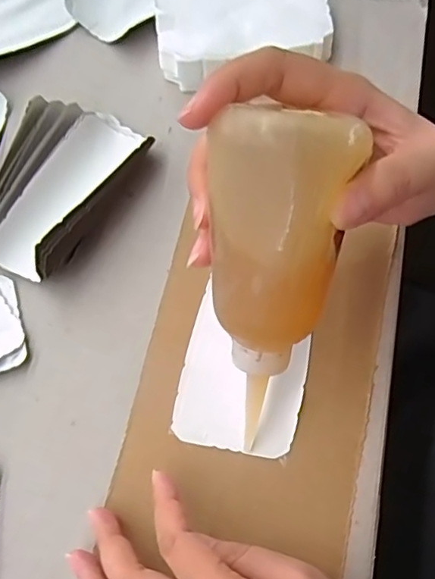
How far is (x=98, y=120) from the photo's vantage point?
1.254 feet

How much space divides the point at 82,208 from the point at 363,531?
0.815ft

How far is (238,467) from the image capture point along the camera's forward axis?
28.3 cm

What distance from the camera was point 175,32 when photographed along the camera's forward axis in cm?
39.2

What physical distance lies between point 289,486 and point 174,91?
0.287 m

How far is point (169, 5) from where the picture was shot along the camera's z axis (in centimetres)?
40.2

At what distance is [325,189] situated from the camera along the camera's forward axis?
0.208m

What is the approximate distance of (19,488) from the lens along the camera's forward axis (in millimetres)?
287

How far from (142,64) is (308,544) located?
0.345m

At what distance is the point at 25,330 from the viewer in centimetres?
32.8

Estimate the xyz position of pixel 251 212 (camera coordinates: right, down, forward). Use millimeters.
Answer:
(14, -27, 216)

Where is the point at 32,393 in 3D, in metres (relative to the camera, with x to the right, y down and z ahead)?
(-0.110, 0.066, 0.311)

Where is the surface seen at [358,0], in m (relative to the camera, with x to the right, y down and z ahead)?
(0.106, -0.207, 0.428)

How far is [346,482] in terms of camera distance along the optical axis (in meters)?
0.275

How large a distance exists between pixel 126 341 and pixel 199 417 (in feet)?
0.221

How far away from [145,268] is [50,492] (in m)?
0.148

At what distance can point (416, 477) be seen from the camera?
38.7 centimetres
